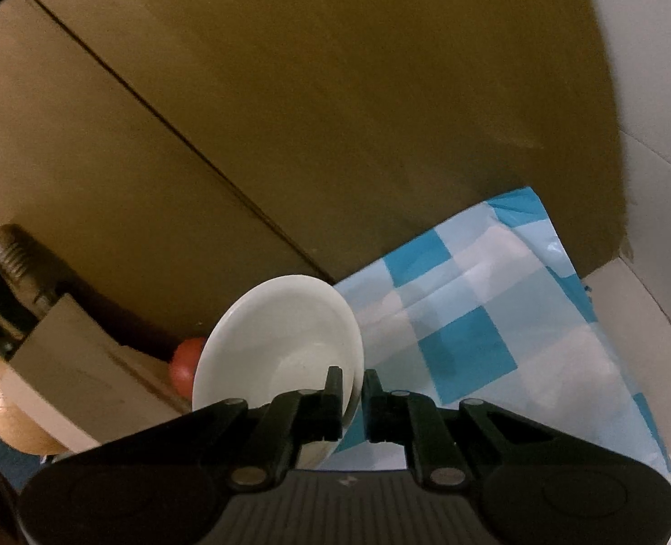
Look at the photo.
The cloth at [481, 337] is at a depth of 20.9 centimeters.
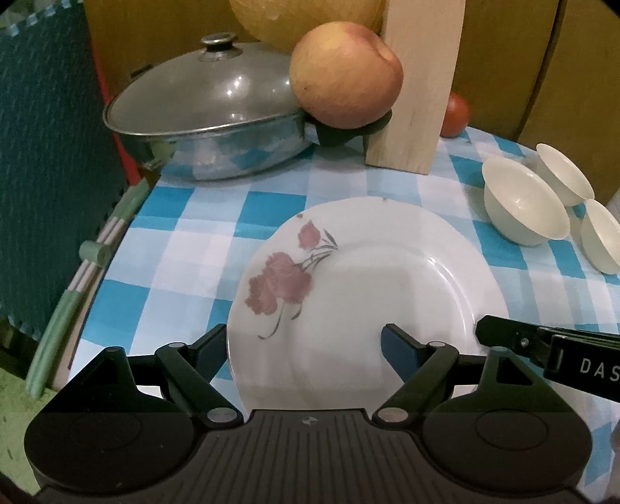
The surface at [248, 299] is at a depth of 14.8 centimeters.
